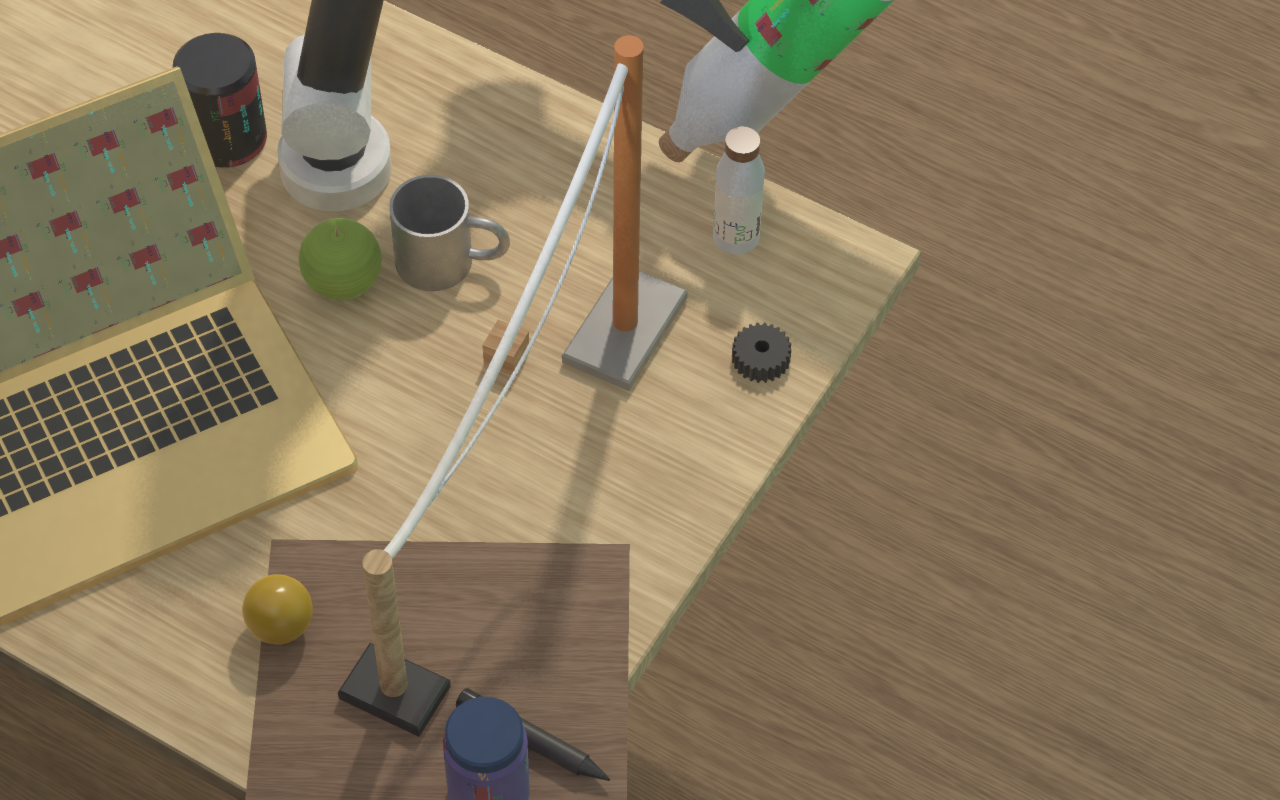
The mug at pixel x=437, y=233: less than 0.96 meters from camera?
nope

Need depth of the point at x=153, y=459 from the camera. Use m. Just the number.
2.27

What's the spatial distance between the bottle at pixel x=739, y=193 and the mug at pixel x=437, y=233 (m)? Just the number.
0.27

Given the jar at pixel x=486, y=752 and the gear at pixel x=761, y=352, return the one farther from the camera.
gear

